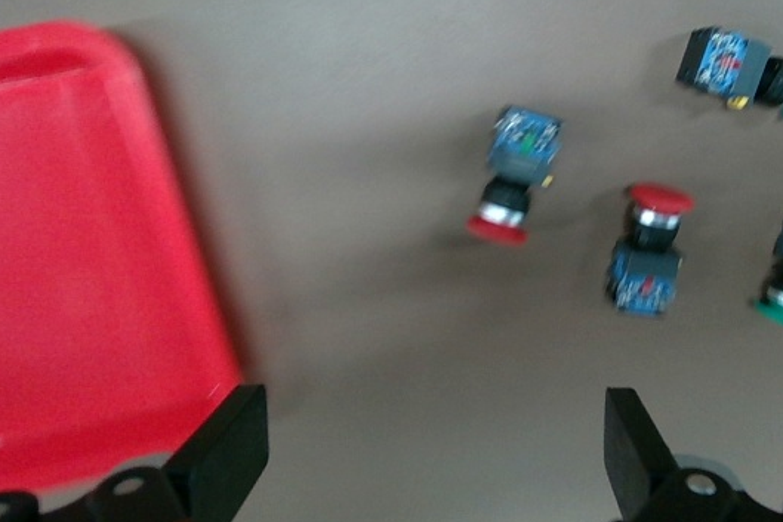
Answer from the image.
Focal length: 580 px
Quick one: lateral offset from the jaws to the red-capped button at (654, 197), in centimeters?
Best guess: 11.9 centimeters to the right.
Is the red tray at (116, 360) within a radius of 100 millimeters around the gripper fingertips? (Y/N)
N
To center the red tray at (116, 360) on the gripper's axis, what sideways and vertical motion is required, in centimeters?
The gripper should go 22.0 centimeters to the left and 6.9 centimeters down.
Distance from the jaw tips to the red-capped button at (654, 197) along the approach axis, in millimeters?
Estimated 185 millimeters.
